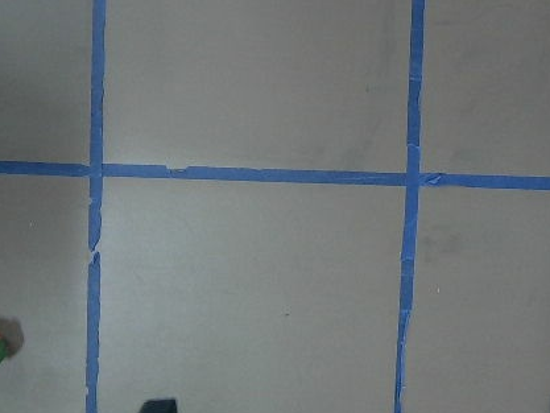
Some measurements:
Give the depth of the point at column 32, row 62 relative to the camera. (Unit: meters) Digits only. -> 0.475
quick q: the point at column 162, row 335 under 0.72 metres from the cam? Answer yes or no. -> Yes.
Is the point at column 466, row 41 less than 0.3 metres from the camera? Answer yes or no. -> No.
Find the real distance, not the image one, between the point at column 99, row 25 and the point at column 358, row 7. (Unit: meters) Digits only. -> 0.195
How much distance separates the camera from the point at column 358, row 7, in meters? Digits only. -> 0.453
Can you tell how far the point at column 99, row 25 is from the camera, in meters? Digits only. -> 0.469
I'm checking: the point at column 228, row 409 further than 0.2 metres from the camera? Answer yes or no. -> Yes.
